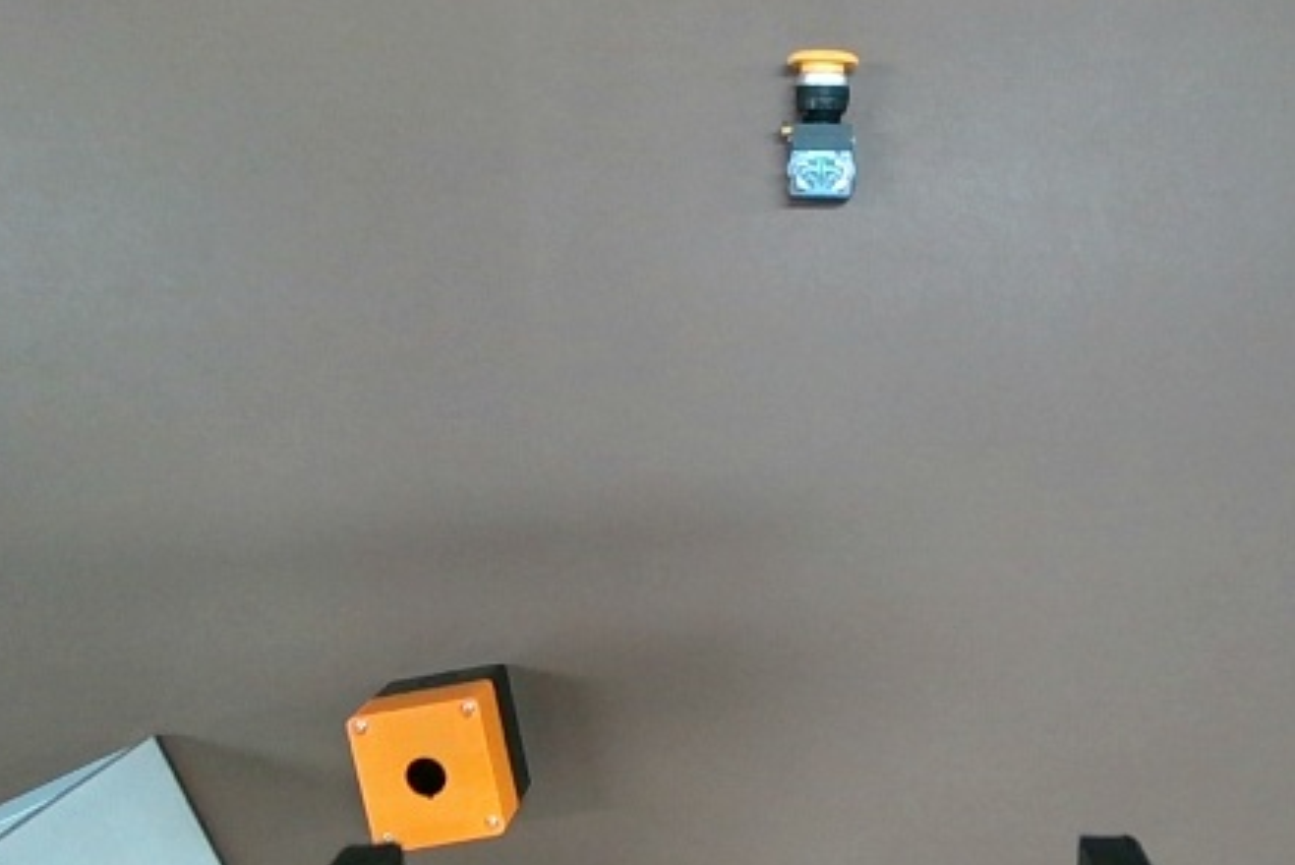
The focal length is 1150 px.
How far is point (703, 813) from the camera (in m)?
0.675
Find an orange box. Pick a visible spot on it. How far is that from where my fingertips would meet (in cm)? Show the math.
Where the fingertips would meet: pixel (743, 860), depth ~ 16.4 cm
Orange box: pixel (441, 766), depth ~ 61.5 cm
Forward = object depth - fingertip depth = 61.5 - 16.4 = 45.1 cm
Right of the fingertips ~ -19.3 cm
Down from the fingertips ~ 11.4 cm
Distance = sqrt(forward**2 + right**2 + down**2) = sqrt(45.1**2 + (-19.3)**2 + 11.4**2) = 50.4 cm
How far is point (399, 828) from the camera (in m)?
0.609
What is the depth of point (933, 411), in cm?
65.1
